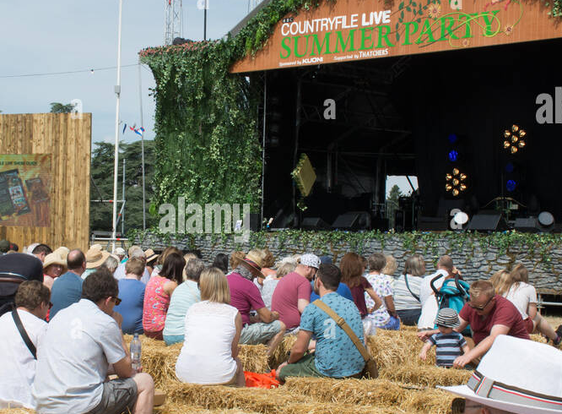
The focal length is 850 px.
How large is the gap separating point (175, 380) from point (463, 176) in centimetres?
1762

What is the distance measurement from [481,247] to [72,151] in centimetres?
993

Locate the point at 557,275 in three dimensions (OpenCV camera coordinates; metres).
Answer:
(5.25, 1.31, 16.76)

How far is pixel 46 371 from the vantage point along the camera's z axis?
217 inches

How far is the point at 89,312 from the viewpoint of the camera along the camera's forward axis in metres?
5.56

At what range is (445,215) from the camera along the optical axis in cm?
2184

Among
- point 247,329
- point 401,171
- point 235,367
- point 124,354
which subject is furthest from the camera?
point 401,171

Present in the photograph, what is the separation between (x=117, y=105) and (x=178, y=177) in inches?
209

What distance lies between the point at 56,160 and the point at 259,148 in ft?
16.6

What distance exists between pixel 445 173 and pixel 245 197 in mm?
6557

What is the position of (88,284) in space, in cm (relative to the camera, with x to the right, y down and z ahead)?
(-132, 53, 572)

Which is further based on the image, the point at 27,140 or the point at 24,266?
the point at 27,140

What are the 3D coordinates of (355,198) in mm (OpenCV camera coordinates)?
(2126, -218, 24869)

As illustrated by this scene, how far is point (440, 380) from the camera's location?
25.7 feet

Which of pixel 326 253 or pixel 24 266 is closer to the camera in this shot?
pixel 24 266

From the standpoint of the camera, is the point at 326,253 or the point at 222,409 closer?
the point at 222,409

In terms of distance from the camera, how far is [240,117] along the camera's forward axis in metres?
20.7

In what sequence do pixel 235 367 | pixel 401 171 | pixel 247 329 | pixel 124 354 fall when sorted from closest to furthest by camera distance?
1. pixel 124 354
2. pixel 235 367
3. pixel 247 329
4. pixel 401 171

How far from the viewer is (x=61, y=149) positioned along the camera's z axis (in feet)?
68.4

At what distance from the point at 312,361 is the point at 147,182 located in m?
39.9

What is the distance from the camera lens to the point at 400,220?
23.8 metres

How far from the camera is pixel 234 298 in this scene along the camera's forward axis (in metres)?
9.07

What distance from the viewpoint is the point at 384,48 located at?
1841 centimetres
